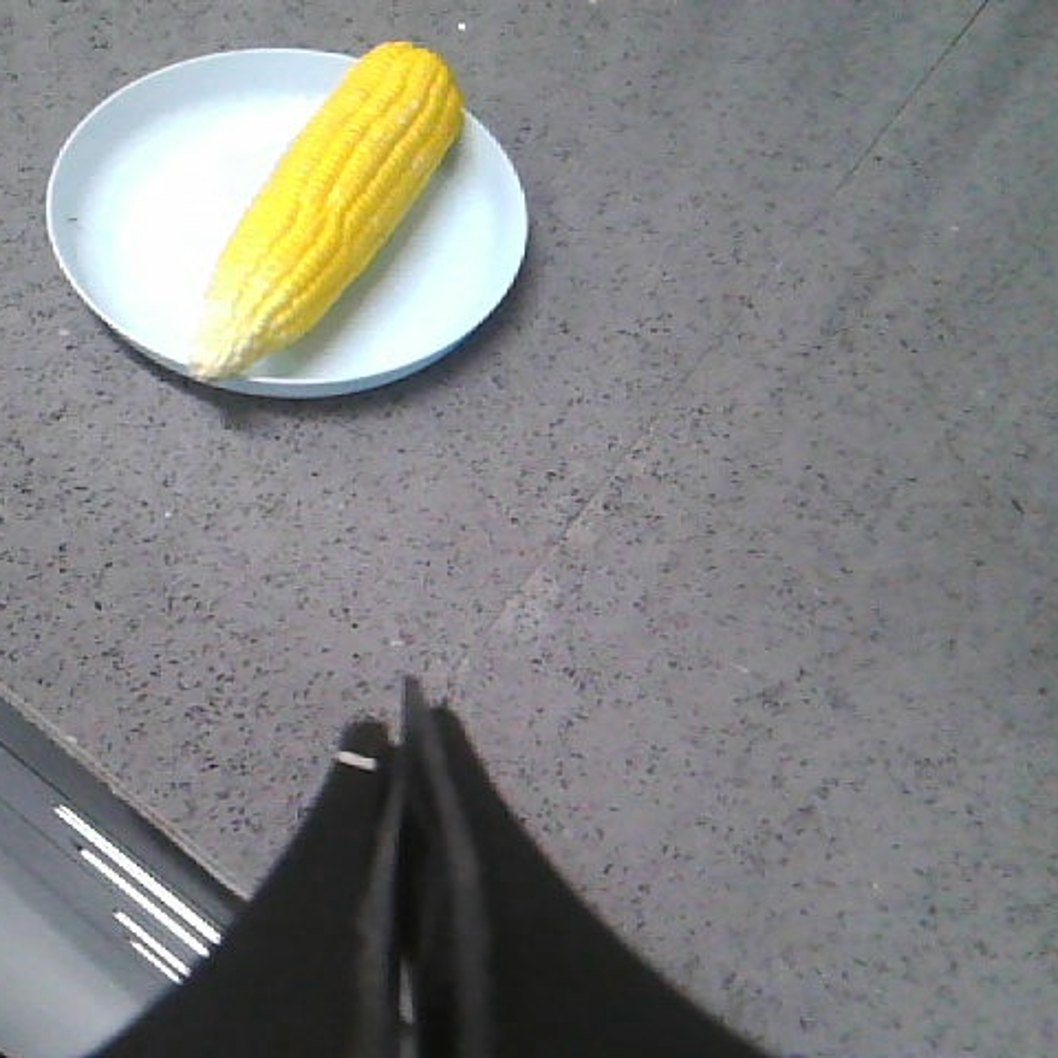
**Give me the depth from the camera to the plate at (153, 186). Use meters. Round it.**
Around 0.45 m.

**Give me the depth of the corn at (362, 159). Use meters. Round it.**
Around 0.41 m.

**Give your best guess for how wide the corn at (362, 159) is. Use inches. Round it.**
Around 2 in.

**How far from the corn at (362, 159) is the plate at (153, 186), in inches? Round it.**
Around 4 in.

